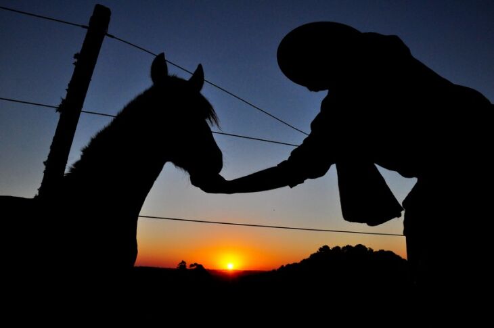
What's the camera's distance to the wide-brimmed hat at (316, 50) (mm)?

Estimated at 1359 mm.

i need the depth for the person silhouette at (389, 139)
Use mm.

1190 mm from the camera.

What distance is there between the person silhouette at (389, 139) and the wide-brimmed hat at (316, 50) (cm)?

Looks like 46.4 cm.

